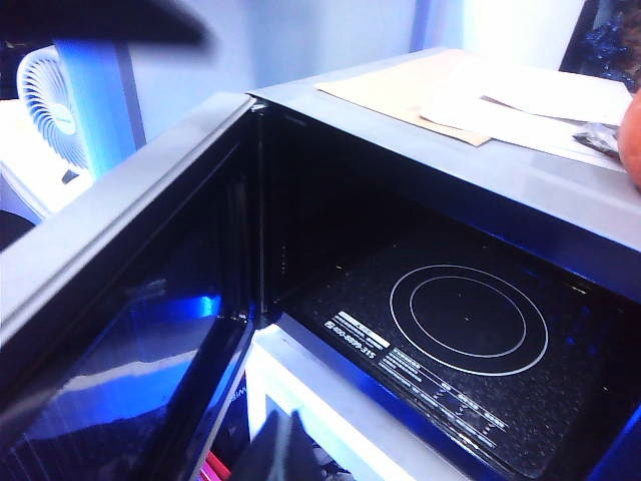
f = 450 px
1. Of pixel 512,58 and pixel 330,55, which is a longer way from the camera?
Pixel 512,58
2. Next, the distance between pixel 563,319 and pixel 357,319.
~0.219 meters
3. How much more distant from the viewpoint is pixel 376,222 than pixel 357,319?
~0.114 meters
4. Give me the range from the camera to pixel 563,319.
~0.481 meters
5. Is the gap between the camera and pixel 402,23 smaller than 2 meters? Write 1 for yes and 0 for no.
1
